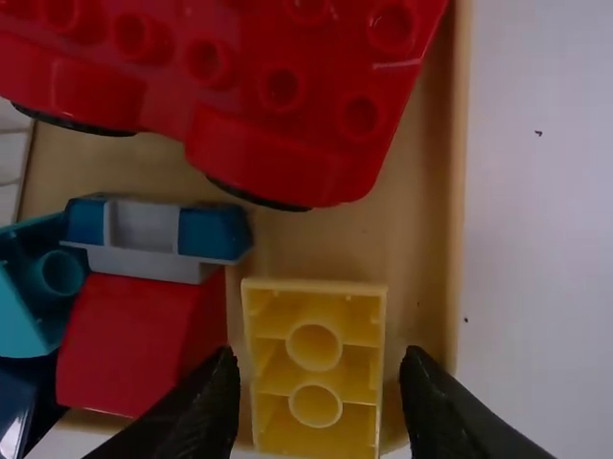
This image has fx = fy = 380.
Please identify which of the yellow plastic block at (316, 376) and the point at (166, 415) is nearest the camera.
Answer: The point at (166, 415), by the look of it.
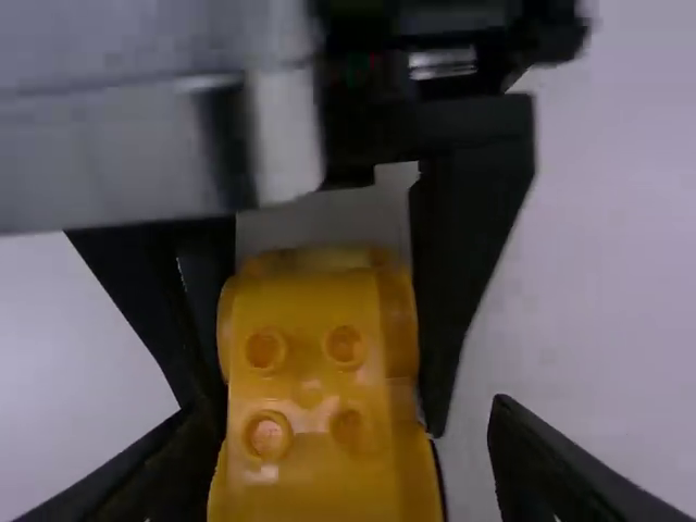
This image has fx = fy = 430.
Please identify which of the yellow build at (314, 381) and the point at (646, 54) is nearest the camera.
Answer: The yellow build at (314, 381), by the look of it.
